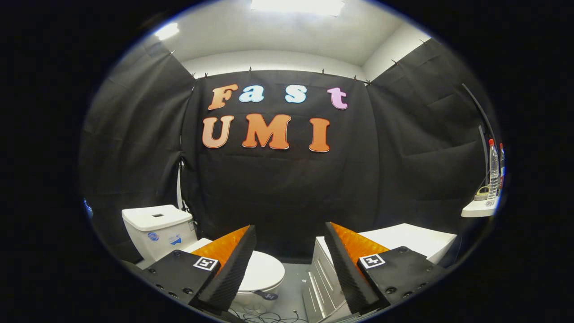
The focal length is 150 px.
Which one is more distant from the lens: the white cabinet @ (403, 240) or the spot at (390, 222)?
Farther: the spot at (390, 222)
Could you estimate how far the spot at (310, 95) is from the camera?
It's 122.6 centimetres away.
